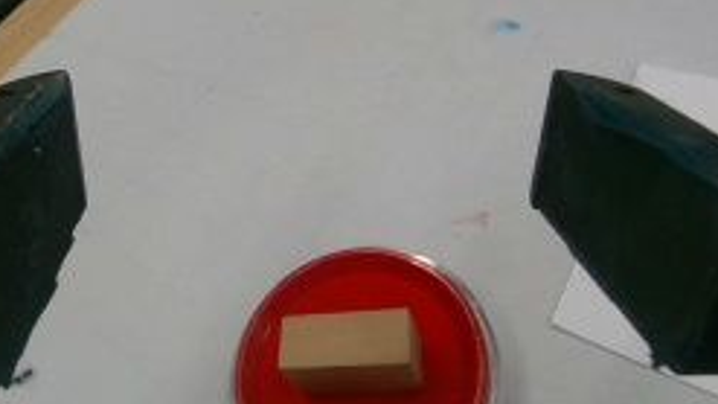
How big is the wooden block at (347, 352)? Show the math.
True span ≈ 3.7 cm
Endpoints: (279, 357), (418, 348)
Span in pixels = √((418 − 279)² + (357 − 348)²) = 139 px
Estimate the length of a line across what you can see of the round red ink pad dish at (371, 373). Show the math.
True span ≈ 7.6 cm
Endpoints: (236, 373), (495, 373)
Span in pixels = 495 − 236 = 259 px
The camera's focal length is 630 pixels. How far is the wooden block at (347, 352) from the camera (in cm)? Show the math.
Depth = focal length × true span / span in pixels = 630 × 3.7 / 139 = 16.8 cm
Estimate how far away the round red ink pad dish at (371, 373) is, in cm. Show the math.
Depth = focal length × true span / span in pixels = 630 × 7.6 / 259 = 18.5 cm
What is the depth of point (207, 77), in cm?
31.5
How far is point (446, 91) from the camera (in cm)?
25.6
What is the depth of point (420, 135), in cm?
24.7
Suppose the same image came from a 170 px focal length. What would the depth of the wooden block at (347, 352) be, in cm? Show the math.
Depth = focal length × true span / span in pixels = 170 × 3.7 / 139 = 4.5 cm
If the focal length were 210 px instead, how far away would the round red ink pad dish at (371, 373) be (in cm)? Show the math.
Depth = focal length × true span / span in pixels = 210 × 7.6 / 259 = 6.2 cm
